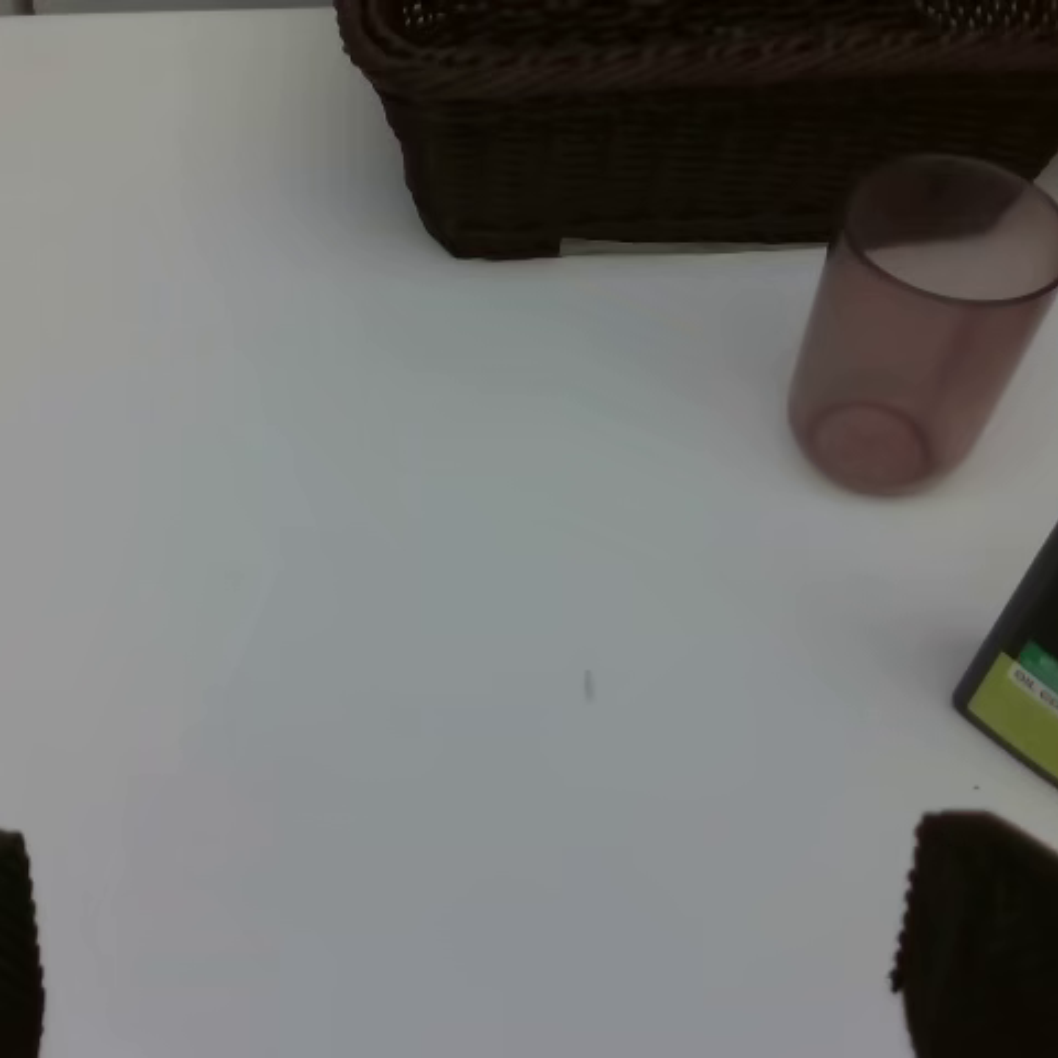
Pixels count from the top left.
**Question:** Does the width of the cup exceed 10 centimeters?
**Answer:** no

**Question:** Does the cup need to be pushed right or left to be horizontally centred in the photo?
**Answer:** left

